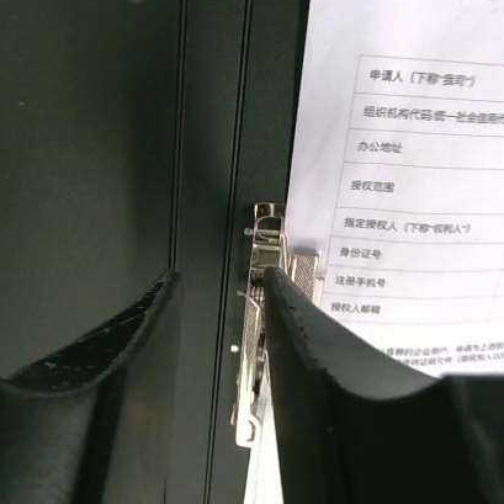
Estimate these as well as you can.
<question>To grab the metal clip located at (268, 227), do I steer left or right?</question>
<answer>right</answer>
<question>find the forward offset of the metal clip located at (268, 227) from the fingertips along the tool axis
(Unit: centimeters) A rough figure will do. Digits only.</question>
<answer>3</answer>
